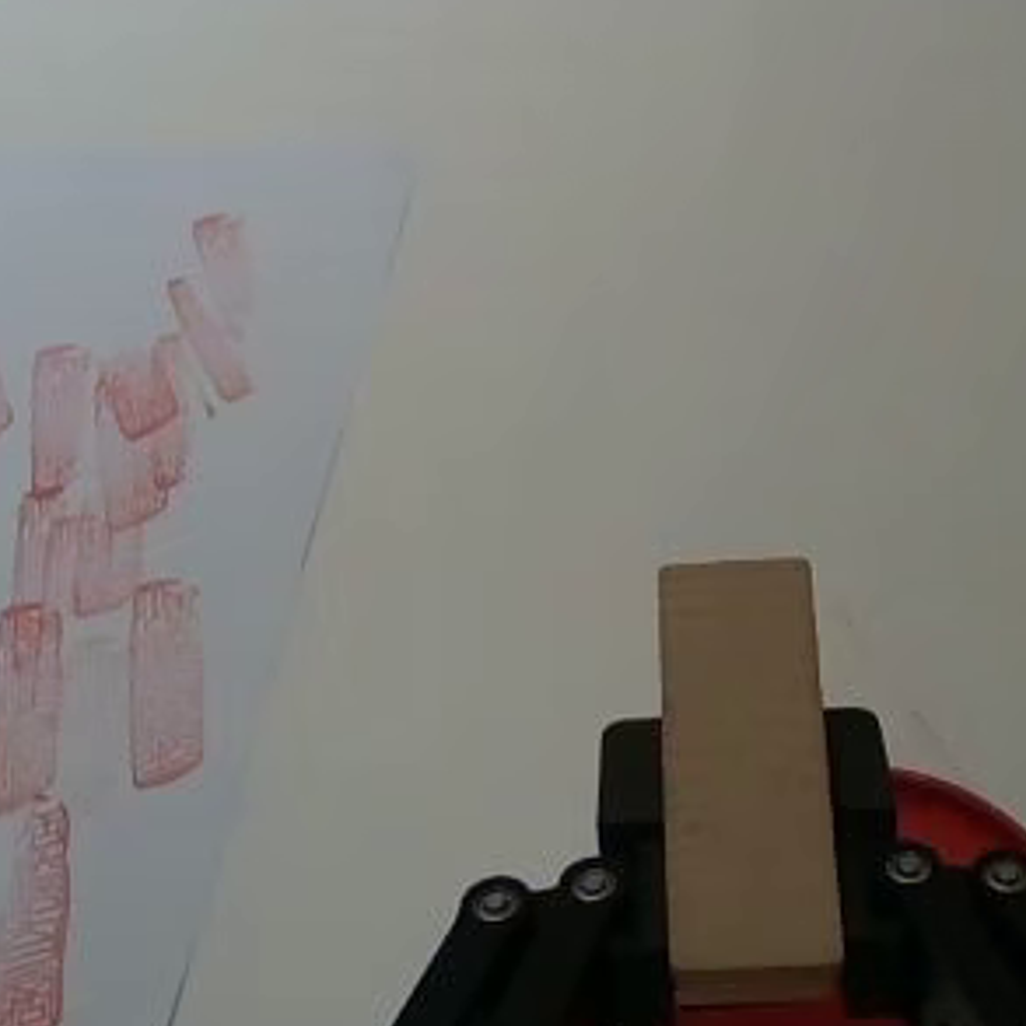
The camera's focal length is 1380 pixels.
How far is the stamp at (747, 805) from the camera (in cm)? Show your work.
Physical size ≈ 4.8 cm
Edge pixels: (733, 560), (759, 1004)
Apparent size = √((759 − 733)² + (1004 − 560)²) = 445 px
Depth = focal length × physical size / apparent size = 1380 × 4.8 / 445 = 14.9 cm
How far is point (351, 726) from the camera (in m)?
0.224
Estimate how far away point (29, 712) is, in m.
0.228
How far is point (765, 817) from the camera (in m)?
0.149
